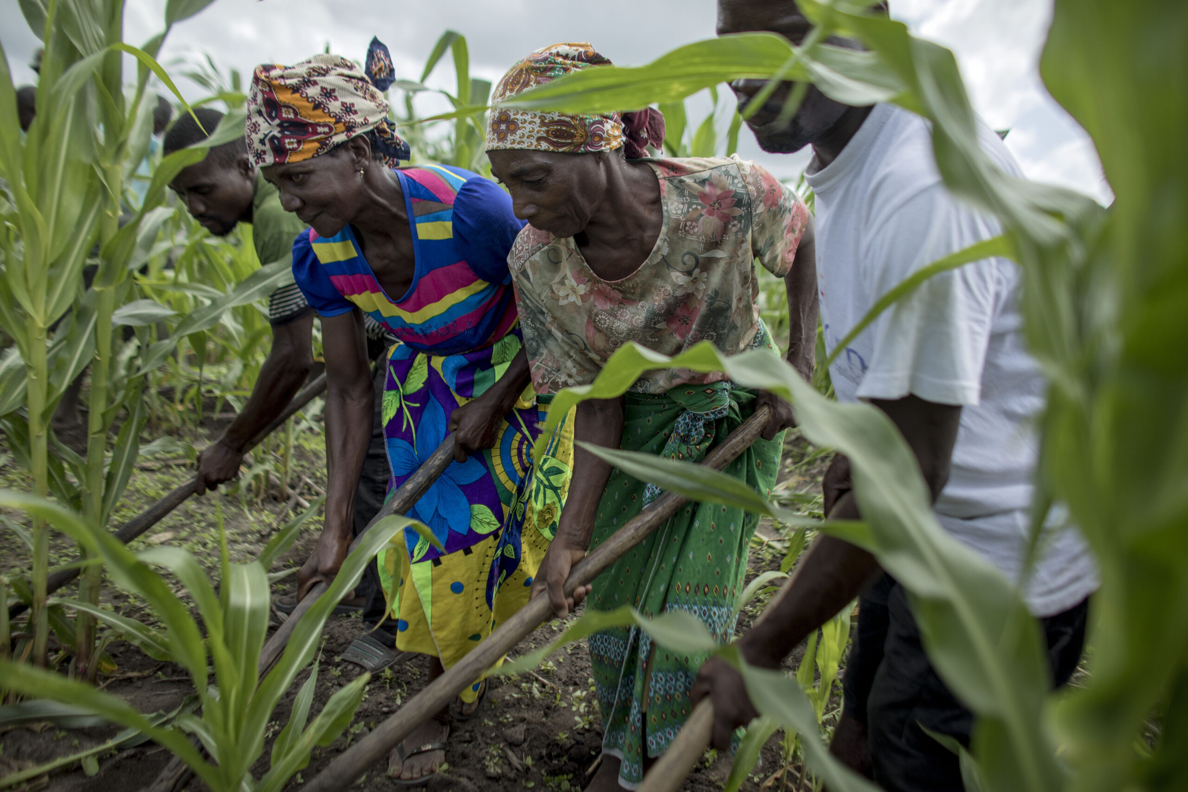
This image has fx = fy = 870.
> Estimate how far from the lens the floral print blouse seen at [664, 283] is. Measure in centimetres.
125.3cm
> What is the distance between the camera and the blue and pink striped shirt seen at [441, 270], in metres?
1.452m
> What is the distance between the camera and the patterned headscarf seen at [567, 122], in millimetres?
1143mm
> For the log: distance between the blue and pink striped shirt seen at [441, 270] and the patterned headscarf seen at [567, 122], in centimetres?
40.7cm
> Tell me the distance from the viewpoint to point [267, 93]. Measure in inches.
51.4in
